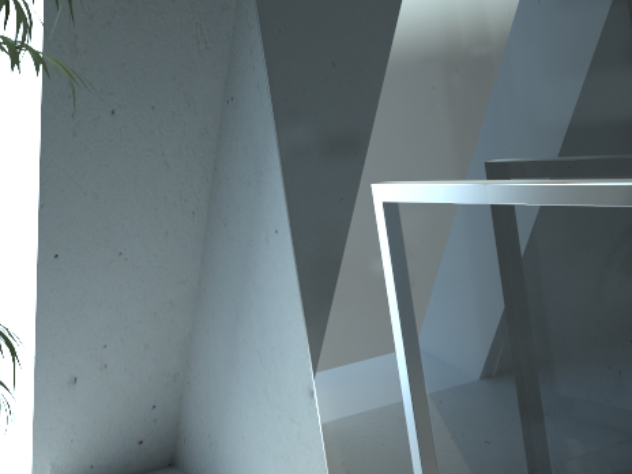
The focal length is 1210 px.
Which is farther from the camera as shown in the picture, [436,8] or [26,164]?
[26,164]

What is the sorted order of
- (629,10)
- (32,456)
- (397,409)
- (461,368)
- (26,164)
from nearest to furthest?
(629,10) → (461,368) → (397,409) → (26,164) → (32,456)

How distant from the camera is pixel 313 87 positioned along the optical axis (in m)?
2.38

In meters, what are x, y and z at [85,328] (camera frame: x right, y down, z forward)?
(-0.59, 0.23, 3.04)

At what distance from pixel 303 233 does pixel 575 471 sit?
2.81 ft

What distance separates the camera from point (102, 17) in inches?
97.3

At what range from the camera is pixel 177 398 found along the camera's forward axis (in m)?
3.39

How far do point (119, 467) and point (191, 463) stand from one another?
0.71 feet

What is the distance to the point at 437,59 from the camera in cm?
200

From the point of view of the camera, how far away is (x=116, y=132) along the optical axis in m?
2.68

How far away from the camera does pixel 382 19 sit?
6.95ft

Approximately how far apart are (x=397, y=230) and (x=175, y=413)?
1612 millimetres

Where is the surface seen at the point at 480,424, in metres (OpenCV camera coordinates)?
(0.28, 0.32, 2.10)

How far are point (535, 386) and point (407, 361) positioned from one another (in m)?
0.21

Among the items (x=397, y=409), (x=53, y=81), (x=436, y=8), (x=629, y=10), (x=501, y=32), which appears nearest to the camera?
(x=629, y=10)

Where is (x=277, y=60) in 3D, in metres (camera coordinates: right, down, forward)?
(-0.08, -0.37, 2.50)

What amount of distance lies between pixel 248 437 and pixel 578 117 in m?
1.55

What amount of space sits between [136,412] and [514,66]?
73.5 inches

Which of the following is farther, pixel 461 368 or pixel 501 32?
pixel 461 368

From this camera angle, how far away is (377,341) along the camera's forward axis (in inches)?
92.6

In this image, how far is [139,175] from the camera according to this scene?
9.17ft

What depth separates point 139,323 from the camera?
3.12m

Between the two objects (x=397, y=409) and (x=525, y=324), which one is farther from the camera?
(x=397, y=409)
